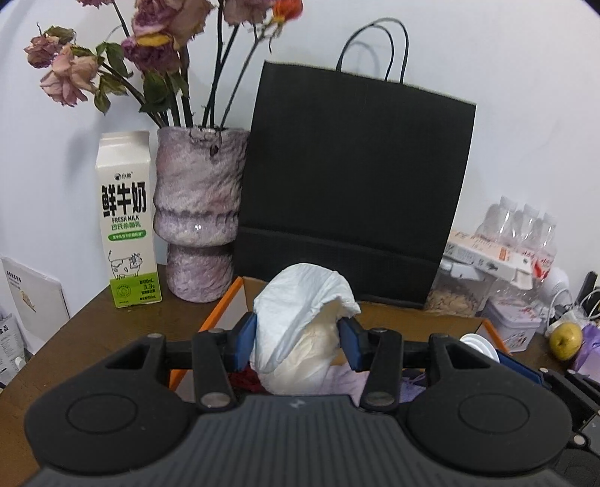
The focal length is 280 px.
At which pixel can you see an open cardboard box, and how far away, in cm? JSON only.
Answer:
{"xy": [224, 304], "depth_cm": 27.6}

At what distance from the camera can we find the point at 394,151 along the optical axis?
0.283 meters

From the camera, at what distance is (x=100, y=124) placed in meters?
0.403

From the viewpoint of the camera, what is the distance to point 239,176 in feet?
1.104

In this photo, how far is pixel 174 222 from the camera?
0.322 m

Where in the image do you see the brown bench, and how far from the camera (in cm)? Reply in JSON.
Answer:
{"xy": [93, 321], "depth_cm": 29.4}

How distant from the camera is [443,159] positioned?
0.896 ft

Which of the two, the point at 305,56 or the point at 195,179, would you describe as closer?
the point at 195,179

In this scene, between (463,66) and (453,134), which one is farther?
(463,66)

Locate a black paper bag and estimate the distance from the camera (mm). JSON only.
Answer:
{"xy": [356, 180], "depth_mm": 301}

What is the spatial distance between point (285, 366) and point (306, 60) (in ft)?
1.324

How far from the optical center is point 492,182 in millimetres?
383

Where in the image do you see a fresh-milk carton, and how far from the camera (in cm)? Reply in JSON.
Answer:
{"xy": [127, 221], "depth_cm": 30.0}

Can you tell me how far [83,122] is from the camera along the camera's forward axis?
1.316ft

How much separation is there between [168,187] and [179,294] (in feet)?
0.521

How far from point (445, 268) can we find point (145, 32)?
1.398ft

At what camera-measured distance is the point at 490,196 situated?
39.2cm

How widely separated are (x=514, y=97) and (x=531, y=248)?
0.272m

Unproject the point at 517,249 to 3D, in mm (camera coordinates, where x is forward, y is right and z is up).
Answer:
(378, 380, 0)

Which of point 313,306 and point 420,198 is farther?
point 420,198

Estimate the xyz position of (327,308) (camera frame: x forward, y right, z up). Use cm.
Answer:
(14.3, 1.5, -3.1)
